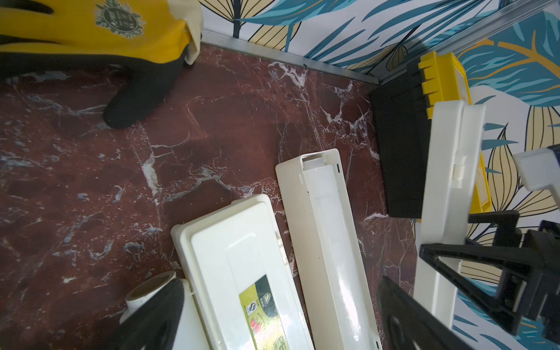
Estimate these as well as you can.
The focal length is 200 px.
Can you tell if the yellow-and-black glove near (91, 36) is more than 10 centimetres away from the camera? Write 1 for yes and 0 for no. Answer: 1
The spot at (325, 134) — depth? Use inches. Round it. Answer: 16
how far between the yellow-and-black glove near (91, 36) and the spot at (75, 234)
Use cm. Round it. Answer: 17
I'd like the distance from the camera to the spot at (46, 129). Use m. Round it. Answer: 0.17
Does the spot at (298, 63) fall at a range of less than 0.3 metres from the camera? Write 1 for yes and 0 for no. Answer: 0
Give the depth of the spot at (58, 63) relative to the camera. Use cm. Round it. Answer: 17
